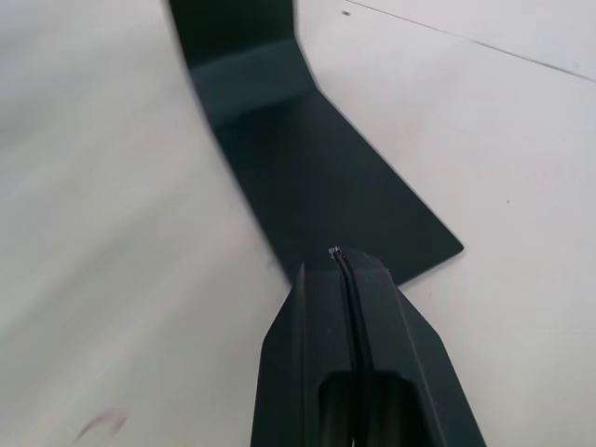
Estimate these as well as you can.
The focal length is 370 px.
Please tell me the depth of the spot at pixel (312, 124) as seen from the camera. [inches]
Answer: about 5.9 in
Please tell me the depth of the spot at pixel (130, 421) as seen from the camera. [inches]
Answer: about 3.7 in
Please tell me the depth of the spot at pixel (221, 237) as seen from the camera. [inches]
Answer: about 4.9 in
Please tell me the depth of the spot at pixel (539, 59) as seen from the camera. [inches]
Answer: about 6.9 in
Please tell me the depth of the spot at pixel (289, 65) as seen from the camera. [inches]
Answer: about 6.2 in
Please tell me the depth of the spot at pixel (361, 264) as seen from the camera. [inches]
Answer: about 3.2 in
